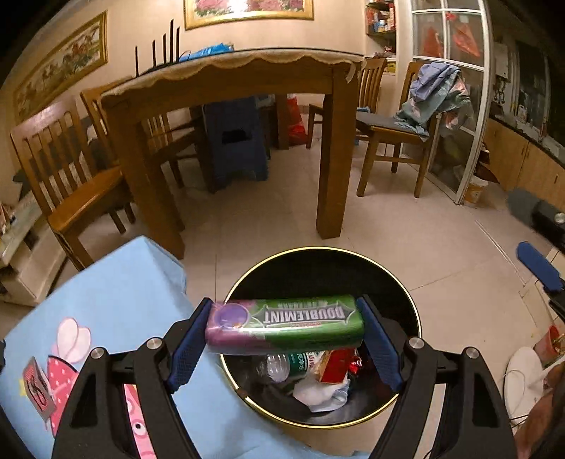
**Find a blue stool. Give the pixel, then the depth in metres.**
(235,140), 1.21m

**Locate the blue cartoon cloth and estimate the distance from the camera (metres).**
(116,307), 0.21m

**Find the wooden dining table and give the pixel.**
(230,81)

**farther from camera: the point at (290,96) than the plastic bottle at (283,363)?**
yes

